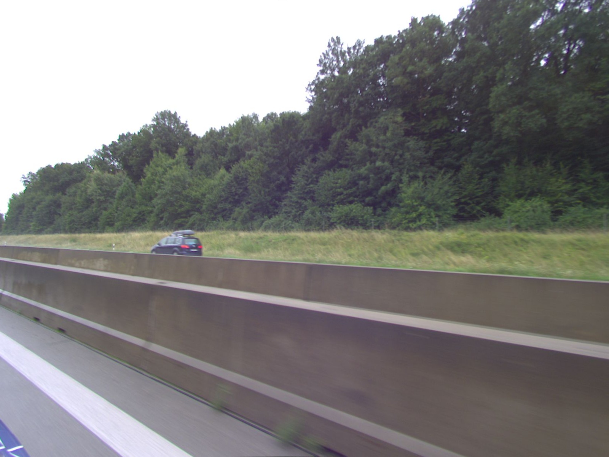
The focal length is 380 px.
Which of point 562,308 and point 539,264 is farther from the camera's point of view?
point 539,264

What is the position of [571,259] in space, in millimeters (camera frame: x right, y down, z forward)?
(14494, 1620, 21471)

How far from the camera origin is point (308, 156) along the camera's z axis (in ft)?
188

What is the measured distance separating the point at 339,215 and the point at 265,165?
71.5 ft

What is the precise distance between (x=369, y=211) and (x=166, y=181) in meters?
39.8

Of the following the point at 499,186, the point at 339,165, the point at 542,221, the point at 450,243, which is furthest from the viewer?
the point at 339,165

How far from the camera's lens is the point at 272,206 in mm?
55755

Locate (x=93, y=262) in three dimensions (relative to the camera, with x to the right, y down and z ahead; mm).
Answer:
(-6694, 1045, 11732)

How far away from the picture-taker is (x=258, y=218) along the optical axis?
5507cm

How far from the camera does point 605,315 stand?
13.1 feet

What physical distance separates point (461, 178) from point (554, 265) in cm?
2180

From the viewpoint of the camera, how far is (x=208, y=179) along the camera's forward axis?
69.7 m

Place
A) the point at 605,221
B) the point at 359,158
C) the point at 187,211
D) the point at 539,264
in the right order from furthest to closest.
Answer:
1. the point at 187,211
2. the point at 359,158
3. the point at 605,221
4. the point at 539,264

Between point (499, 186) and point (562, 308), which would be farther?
point (499, 186)

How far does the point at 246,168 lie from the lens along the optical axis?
62.0 meters

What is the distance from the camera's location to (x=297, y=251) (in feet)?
108

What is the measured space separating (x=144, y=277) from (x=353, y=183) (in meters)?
39.3

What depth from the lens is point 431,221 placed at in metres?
38.3

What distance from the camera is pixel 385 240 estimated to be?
98.2 ft

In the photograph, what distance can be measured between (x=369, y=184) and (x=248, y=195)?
20.8m

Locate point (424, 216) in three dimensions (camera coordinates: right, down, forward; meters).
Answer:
(11.95, -1.15, 38.76)

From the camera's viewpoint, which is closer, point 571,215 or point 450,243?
point 450,243

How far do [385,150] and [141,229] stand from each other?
50856mm
